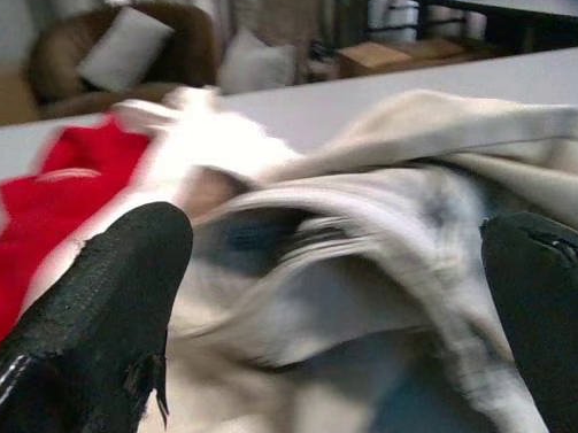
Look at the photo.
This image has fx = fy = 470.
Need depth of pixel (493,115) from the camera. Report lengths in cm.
Around 19.9 cm.
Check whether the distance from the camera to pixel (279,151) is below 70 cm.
Yes
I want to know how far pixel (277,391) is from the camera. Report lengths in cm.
Approximately 17.2 cm.
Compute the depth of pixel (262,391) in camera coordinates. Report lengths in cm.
The camera is 16.6 cm from pixel (262,391).
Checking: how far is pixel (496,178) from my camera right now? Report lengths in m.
It's 0.198 m away.
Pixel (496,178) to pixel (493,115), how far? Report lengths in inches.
Around 1.1 in, point to point.
